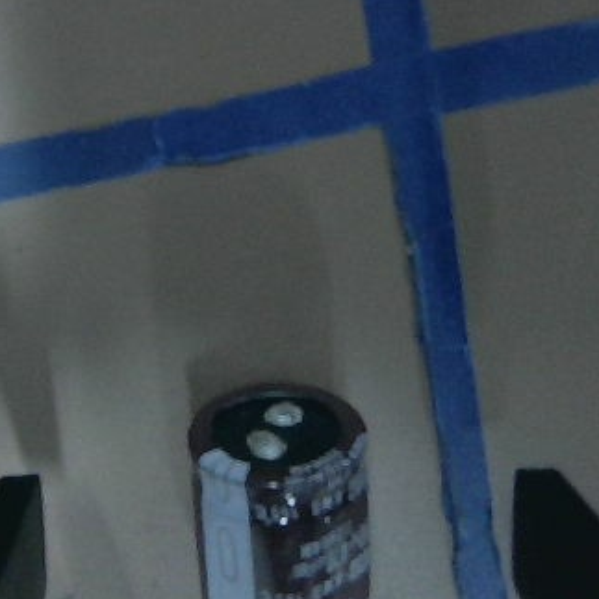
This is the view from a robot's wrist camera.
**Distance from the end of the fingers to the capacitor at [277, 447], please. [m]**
0.016 m

